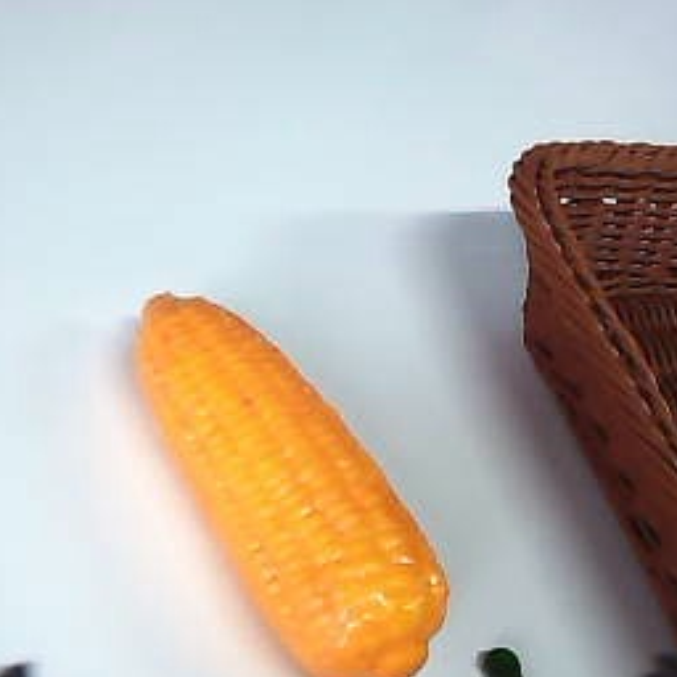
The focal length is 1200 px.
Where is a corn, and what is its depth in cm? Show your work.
Position in the image: (337, 564)
Edges: (217, 531), (355, 439)
Span in the image = √((355 − 217)² + (531 − 439)²) = 166 px
Physical span ≈ 4.7 cm
Distance from the camera = focal length × physical span ÷ span in the image = 1200 × 4.7 ÷ 166 = 34.0 cm
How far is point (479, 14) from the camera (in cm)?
59.8
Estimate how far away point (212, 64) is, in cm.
49.3
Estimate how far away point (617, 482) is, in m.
0.409
